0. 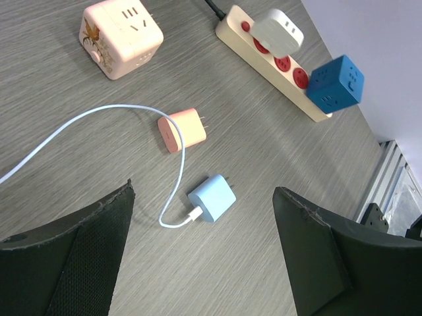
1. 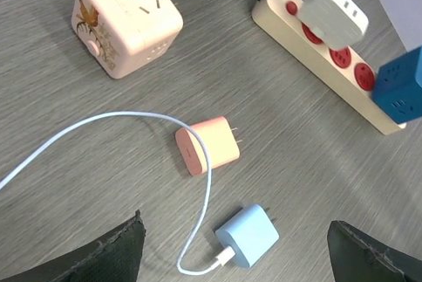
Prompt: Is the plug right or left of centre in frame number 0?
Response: left

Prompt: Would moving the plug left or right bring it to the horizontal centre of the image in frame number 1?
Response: right

